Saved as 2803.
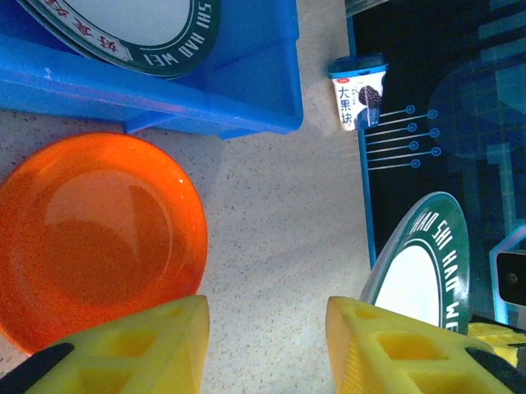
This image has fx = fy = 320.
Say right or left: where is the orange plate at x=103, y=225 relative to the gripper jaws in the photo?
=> Left.
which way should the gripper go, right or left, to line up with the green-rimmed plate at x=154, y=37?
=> Left.
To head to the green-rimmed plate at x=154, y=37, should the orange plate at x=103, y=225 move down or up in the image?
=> Up.
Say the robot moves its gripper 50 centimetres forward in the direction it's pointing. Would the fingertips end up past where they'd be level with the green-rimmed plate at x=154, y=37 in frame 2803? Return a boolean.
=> True
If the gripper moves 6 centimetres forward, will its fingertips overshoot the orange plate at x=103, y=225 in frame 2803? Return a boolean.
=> False
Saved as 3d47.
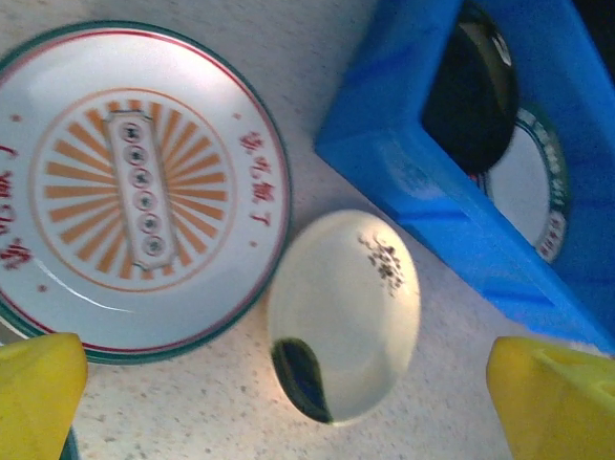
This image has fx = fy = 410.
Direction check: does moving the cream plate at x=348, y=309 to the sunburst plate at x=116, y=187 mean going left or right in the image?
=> Left.
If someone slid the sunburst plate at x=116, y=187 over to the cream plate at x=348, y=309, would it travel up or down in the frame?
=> Down.
